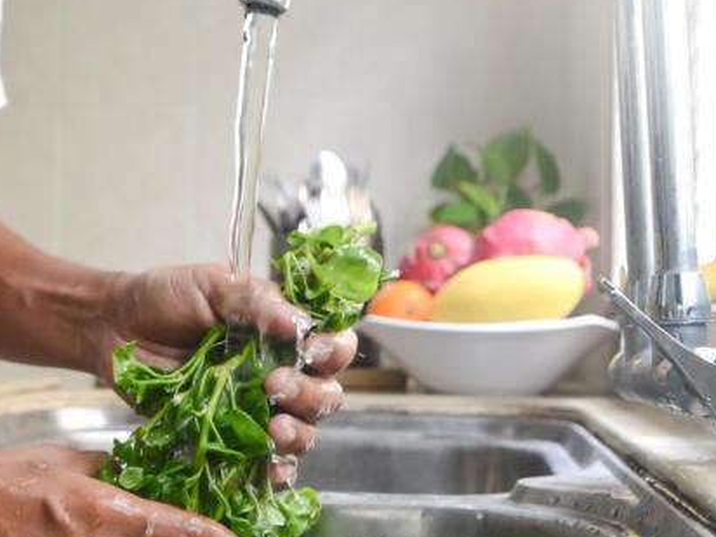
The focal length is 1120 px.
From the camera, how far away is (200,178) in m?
2.03

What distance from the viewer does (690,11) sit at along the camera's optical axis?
3.72 ft

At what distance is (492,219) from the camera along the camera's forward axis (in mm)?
1776

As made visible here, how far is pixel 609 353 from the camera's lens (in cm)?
153

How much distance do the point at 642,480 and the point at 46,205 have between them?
1549 mm

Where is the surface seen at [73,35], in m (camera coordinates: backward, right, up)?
(-2.06, -0.53, 0.44)

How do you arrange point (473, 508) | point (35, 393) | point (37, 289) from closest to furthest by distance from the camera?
point (473, 508) → point (37, 289) → point (35, 393)

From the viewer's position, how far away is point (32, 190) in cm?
208

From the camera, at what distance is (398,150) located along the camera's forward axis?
1963 mm

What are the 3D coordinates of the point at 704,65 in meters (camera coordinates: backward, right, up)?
(-1.14, 0.33, 0.19)

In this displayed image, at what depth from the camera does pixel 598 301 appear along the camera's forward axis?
1.67 metres

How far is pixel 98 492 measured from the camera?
47 cm

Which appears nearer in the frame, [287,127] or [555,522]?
[555,522]

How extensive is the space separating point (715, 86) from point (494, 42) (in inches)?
32.9

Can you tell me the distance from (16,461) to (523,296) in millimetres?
1019

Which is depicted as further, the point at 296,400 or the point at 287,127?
the point at 287,127

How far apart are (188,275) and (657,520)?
1.12 ft

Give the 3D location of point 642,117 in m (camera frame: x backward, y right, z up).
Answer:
(-0.82, 0.19, 0.10)

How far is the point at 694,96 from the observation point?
1.14 m

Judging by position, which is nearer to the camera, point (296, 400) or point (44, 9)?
point (296, 400)

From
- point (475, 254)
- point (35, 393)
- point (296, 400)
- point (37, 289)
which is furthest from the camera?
point (475, 254)

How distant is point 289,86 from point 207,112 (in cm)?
16

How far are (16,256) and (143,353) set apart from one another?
221 millimetres
